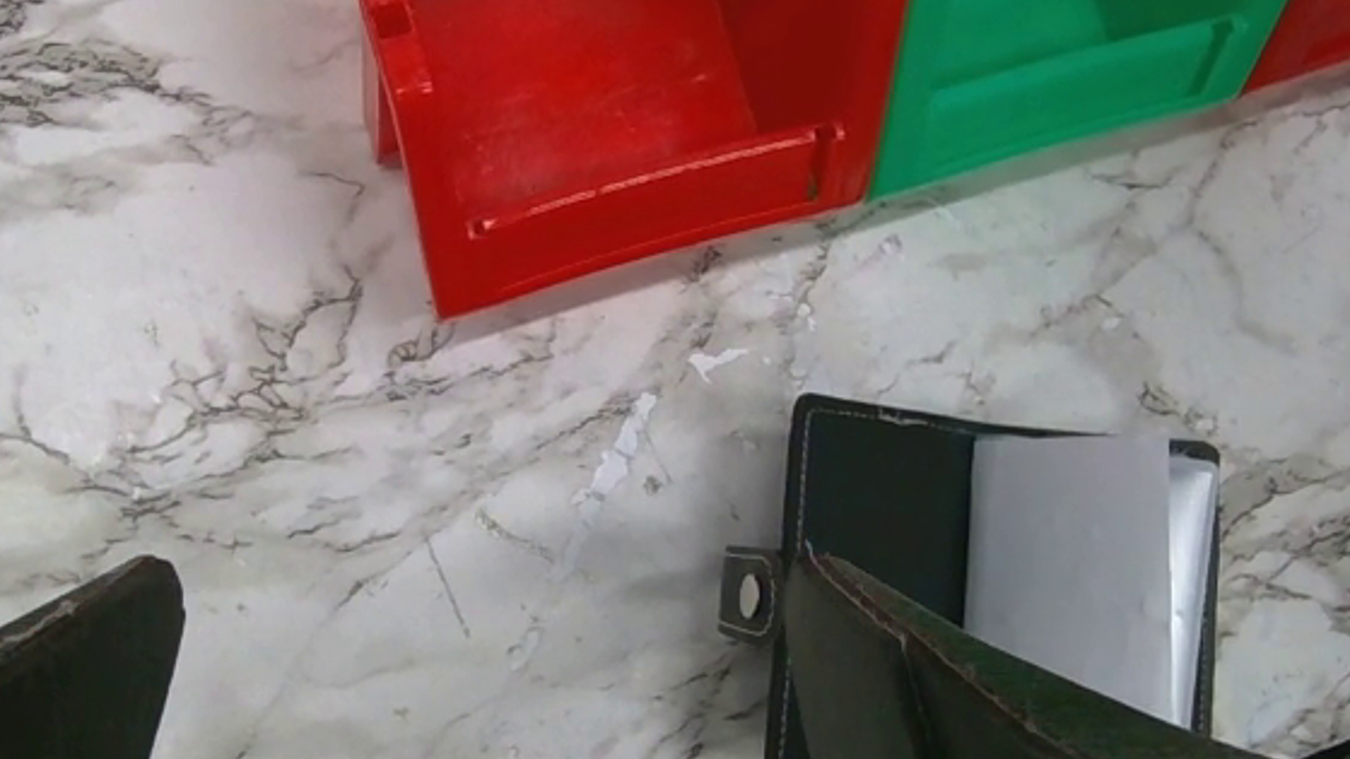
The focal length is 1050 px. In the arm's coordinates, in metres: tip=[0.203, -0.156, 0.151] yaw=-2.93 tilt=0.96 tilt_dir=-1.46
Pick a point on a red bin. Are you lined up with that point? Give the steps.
Red bin: pixel (630, 97)
Going straight down, the gripper lands at: (428, 559)
Gap right in the picture ≈ 0.056 m
Gap up in the picture ≈ 0.132 m
Picture right, in the arm's axes = (cos(yaw), sin(yaw)) = (cos(-2.93), sin(-2.93)) = (-0.978, -0.210)
Picture up, in the arm's axes = (-sin(yaw), cos(yaw)) = (0.210, -0.978)
Move = gap right × picture right + gap up × picture up = 0.056 × (-0.978, -0.210) + 0.132 × (0.210, -0.978) = (-0.027, -0.141) m
New position = tip + move = (0.203, -0.156) + (-0.027, -0.141) = (0.176, -0.297) m
Distance to move = √((-0.027)² + (-0.141)²) = 0.144 m
Lined up (within 0.02 m)? 0.144 ≥ 0.02, so no
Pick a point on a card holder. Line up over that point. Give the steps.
Card holder: pixel (878, 478)
Going straight down, the gripper lands at: (428, 559)
Gap right in the picture ≈ 0.118 m
Gap up in the picture ≈ 0.023 m
Picture right, in the arm's axes = (cos(yaw), sin(yaw)) = (cos(-2.93), sin(-2.93)) = (-0.978, -0.210)
Picture up, in the arm's axes = (-sin(yaw), cos(yaw)) = (0.210, -0.978)
Move = gap right × picture right + gap up × picture up = 0.118 × (-0.978, -0.210) + 0.023 × (0.210, -0.978) = (-0.111, -0.047) m
New position = tip + move = (0.203, -0.156) + (-0.111, -0.047) = (0.092, -0.203) m
Distance to move = √((-0.111)² + (-0.047)²) = 0.121 m
Already lined up (within 0.02 m)? 0.121 ≥ 0.02, so no
